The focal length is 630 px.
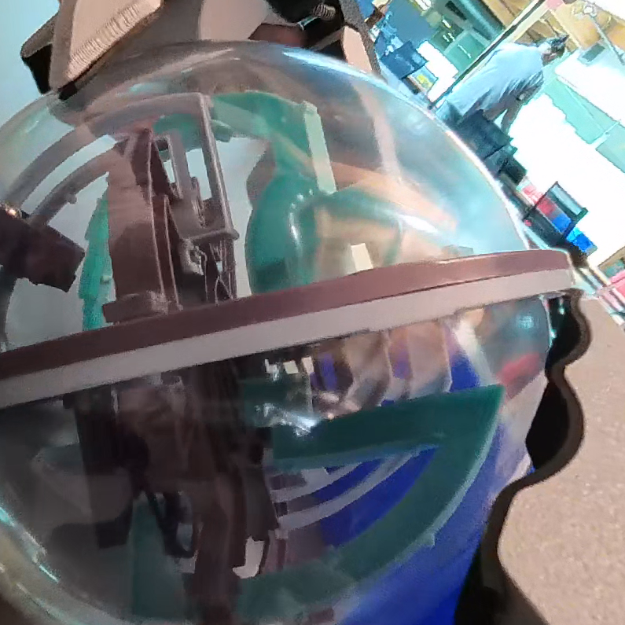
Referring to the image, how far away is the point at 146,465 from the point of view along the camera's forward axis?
10.4 centimetres

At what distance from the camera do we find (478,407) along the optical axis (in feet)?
0.397

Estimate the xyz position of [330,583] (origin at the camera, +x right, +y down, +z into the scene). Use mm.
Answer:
(2, 50, 117)

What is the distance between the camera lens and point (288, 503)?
0.365 ft

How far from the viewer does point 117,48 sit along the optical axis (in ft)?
0.403

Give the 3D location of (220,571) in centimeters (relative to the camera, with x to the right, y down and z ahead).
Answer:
(-1.7, 4.6, 11.0)

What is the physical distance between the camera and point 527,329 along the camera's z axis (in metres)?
0.127

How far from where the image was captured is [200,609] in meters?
0.111

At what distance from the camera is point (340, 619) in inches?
4.69

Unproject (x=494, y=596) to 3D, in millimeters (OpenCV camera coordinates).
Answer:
(19, 31, 72)

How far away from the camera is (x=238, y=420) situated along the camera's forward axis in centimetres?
10.5

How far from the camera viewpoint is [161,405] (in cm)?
10.2
